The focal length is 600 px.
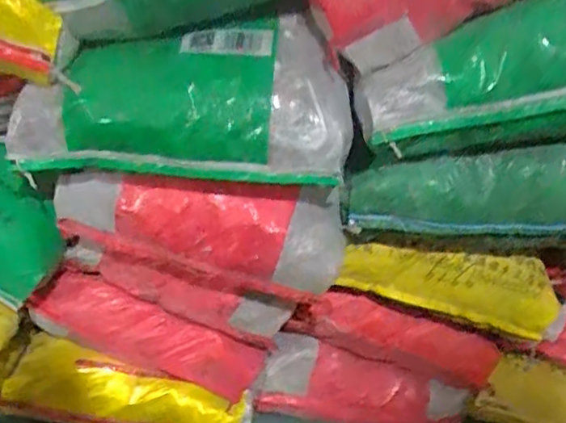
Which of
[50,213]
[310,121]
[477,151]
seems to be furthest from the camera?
[50,213]

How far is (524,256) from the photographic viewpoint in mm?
795

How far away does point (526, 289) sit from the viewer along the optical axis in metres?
0.81

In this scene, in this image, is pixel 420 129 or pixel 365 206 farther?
pixel 365 206

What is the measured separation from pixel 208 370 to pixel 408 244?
349mm

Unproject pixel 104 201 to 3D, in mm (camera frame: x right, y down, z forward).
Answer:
(-212, -12, 711)

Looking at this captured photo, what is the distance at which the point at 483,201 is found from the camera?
0.68 meters

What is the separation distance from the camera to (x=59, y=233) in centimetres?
76.2

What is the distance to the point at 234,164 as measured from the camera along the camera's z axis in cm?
61.5

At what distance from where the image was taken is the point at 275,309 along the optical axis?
0.83m

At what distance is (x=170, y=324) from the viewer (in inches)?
33.62

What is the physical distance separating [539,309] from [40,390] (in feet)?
2.42

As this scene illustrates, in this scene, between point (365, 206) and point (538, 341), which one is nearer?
point (365, 206)

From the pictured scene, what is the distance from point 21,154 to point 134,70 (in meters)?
0.16

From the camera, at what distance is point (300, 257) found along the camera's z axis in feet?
2.24

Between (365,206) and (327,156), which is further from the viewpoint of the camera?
(365,206)

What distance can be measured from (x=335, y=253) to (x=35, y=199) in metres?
0.38

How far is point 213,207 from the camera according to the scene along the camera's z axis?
68.0 cm

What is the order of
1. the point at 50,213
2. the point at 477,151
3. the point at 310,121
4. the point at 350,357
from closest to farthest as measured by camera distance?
the point at 310,121, the point at 477,151, the point at 50,213, the point at 350,357

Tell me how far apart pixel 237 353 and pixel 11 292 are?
316 mm

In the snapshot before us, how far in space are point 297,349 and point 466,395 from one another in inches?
10.87

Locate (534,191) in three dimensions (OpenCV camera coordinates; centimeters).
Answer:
(28.4, -2.2, 67.6)

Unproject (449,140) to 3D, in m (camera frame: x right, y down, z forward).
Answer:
(0.175, -0.075, 0.626)
